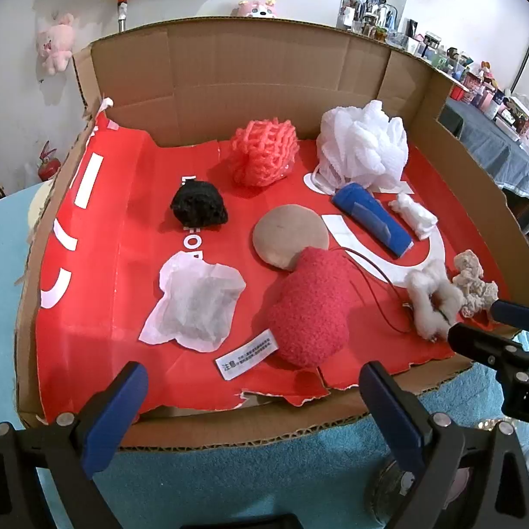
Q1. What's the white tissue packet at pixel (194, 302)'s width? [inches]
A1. 1.7 in.

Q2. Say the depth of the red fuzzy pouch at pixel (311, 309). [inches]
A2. 5.2 in.

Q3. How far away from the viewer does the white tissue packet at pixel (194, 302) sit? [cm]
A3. 15.0 cm.

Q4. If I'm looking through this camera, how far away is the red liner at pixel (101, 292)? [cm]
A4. 14.1 cm.

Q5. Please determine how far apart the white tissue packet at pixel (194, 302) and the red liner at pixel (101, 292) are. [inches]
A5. 2.3 in.

